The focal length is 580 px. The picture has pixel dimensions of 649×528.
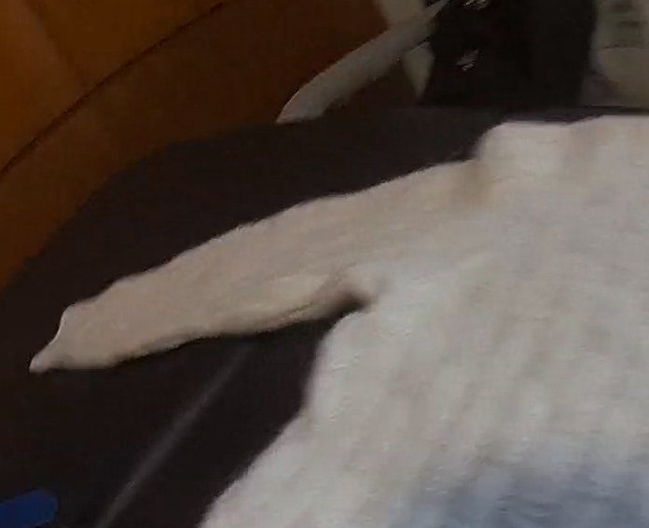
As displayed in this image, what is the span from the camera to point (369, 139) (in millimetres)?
480

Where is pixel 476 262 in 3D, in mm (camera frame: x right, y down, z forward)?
(66, -1, 248)

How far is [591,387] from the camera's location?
173 mm

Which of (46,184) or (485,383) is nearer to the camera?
(485,383)

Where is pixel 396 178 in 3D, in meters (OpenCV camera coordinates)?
(0.047, -0.060, 0.394)

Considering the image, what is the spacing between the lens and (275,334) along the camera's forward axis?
1.006 ft

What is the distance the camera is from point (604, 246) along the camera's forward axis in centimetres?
22.4

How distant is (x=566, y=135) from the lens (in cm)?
28.7

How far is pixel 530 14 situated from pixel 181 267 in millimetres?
523

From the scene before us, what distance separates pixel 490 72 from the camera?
73.5cm

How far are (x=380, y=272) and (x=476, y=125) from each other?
198mm

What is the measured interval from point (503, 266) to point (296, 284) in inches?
4.51

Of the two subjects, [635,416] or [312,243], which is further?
[312,243]

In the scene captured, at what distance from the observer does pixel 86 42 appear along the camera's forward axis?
101.5cm

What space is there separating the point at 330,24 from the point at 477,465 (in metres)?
1.412

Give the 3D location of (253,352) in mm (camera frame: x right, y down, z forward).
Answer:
(-39, 46, 306)

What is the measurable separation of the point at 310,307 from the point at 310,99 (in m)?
0.579

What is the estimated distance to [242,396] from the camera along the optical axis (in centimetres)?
28.0

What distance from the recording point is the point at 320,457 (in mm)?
209

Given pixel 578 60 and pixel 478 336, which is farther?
pixel 578 60

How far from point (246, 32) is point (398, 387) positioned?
1.216 meters

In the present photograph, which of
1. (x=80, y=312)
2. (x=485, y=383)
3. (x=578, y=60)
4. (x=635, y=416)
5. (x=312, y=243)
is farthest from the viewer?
(x=578, y=60)

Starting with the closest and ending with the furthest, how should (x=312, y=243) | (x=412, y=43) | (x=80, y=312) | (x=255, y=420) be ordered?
(x=255, y=420)
(x=312, y=243)
(x=80, y=312)
(x=412, y=43)
